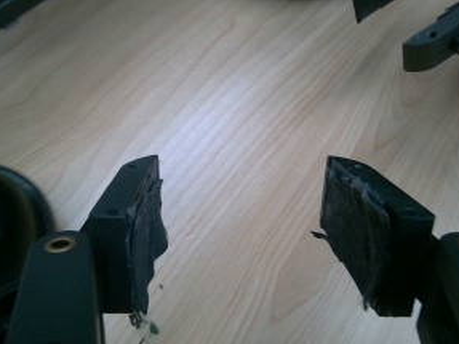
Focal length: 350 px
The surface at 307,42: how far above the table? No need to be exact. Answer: 0 centimeters
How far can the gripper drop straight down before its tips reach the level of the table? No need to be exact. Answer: 8 centimeters
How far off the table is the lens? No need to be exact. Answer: 18 centimeters
